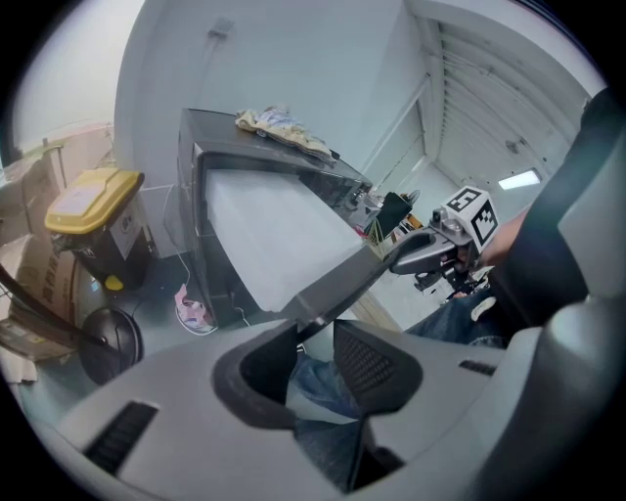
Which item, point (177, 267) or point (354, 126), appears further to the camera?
point (354, 126)

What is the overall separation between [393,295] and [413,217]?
309.9 centimetres

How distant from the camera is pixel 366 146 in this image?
4.892ft

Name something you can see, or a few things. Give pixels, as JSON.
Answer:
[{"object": "ceiling lamp", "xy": [518, 180]}]

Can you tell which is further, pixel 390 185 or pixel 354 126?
pixel 390 185

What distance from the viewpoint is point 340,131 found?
1102mm

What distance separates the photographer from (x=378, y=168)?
8.443ft

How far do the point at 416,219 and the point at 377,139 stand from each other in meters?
3.484

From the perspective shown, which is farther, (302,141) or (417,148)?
(417,148)

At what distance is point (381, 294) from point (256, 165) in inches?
91.37

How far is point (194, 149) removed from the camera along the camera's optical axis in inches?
5.40

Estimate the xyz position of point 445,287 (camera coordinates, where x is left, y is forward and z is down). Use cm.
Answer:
(-337.1, 293.6, 98.0)

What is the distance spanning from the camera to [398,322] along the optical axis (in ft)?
6.080

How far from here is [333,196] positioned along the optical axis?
0.379m

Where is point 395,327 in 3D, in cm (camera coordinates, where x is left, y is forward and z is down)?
(-116.5, 177.5, 111.2)

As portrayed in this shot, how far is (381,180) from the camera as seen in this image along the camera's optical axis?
10.332ft

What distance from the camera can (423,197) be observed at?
4.118 meters

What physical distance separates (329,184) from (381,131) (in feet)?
6.143
